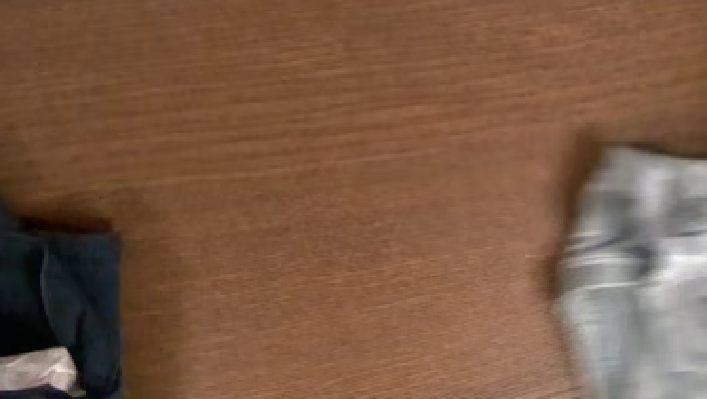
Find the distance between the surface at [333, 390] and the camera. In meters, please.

0.31 meters.

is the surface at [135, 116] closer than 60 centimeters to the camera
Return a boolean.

True

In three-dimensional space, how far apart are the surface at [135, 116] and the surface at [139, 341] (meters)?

0.11 meters.

